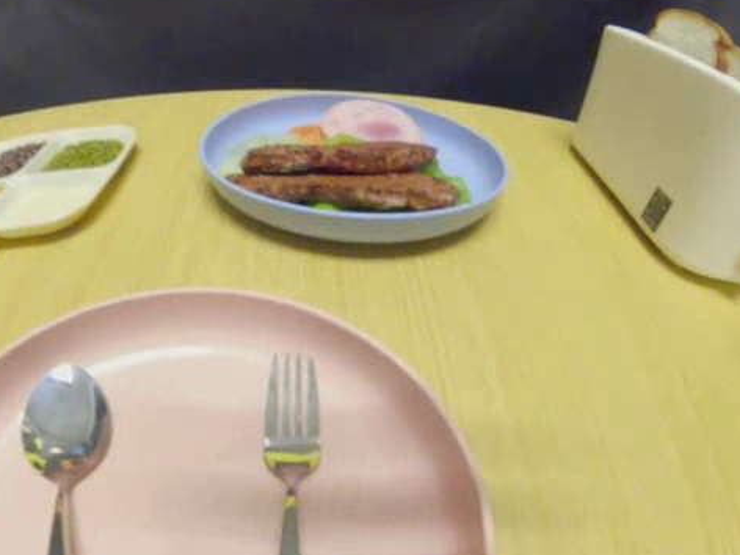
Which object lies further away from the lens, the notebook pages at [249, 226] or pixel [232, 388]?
I can't spot any notebook pages.

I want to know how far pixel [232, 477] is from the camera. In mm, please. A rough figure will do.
160 millimeters

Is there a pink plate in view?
yes

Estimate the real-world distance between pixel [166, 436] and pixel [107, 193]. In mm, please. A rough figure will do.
231 millimeters

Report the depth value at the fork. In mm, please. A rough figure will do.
163 millimeters

